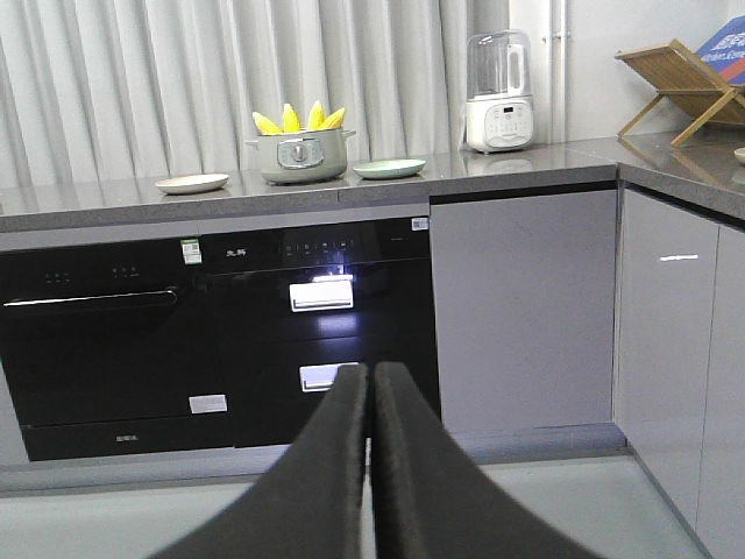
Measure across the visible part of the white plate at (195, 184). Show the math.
Real size ≈ 18.3 cm
Edges: (156, 187), (227, 182)
Size in pixels = √((227 − 156)² + (187 − 182)²) = 71 px
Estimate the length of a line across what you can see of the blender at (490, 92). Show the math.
Real size ≈ 21.5 cm
Edges: (467, 92), (530, 92)
Size in pixels = 530 − 467 = 63 px
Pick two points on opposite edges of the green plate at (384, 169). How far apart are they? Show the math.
Real size ≈ 17.9 cm
Edges: (355, 172), (424, 166)
Size in pixels = √((424 − 355)² + (172 − 166)²) = 69 px
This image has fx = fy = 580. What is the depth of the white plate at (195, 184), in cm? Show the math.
Depth = focal length × real size ÷ size in pixels = 580 × 18.3 ÷ 71 = 149.5 cm
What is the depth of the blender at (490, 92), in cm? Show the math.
Depth = focal length × real size ÷ size in pixels = 580 × 21.5 ÷ 63 = 197.9 cm
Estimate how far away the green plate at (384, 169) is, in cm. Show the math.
Depth = focal length × real size ÷ size in pixels = 580 × 17.9 ÷ 69 = 150.5 cm
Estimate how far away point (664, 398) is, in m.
1.27
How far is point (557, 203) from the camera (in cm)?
142.9
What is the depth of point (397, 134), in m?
1.99
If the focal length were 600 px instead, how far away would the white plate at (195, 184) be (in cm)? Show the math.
Depth = focal length × real size ÷ size in pixels = 600 × 18.3 ÷ 71 = 154.6 cm
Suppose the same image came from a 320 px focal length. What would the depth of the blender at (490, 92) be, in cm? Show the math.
Depth = focal length × real size ÷ size in pixels = 320 × 21.5 ÷ 63 = 109.2 cm
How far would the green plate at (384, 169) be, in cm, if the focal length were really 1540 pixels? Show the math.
Depth = focal length × real size ÷ size in pixels = 1540 × 17.9 ÷ 69 = 399.5 cm
